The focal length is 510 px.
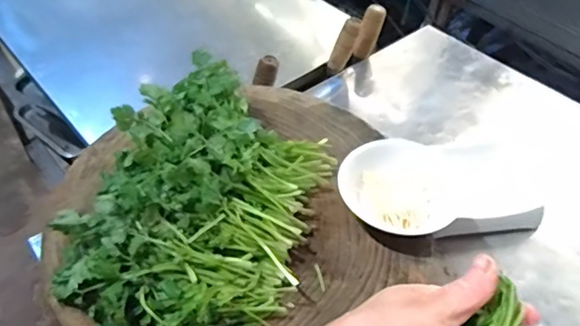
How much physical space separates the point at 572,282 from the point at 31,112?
111.9 cm

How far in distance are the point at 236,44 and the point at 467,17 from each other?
0.859 metres

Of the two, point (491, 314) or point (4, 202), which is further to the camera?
point (4, 202)

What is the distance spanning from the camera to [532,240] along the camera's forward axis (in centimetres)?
66.7

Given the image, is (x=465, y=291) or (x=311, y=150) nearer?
(x=465, y=291)

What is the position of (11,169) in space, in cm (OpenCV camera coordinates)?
(-93.9, 2.1, 165.7)

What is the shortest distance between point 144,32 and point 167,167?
584mm

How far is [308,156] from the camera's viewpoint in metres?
0.573

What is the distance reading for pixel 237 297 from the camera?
0.459 meters

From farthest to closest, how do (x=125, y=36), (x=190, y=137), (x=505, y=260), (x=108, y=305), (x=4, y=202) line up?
(x=4, y=202), (x=125, y=36), (x=505, y=260), (x=190, y=137), (x=108, y=305)

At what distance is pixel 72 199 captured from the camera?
1.822 ft

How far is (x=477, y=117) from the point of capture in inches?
33.02

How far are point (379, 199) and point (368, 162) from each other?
0.139ft

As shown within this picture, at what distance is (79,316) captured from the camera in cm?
46.2

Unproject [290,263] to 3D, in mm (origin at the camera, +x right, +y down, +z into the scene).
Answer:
(0, 100, 510)

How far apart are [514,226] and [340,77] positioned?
0.389 metres

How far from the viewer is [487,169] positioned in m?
0.751

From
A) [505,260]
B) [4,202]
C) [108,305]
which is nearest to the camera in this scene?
[108,305]

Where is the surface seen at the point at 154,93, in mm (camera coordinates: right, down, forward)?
(-151, -78, 558)

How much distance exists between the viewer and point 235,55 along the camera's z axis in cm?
88.8

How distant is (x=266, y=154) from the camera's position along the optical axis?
561 millimetres

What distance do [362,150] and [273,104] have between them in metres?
0.163
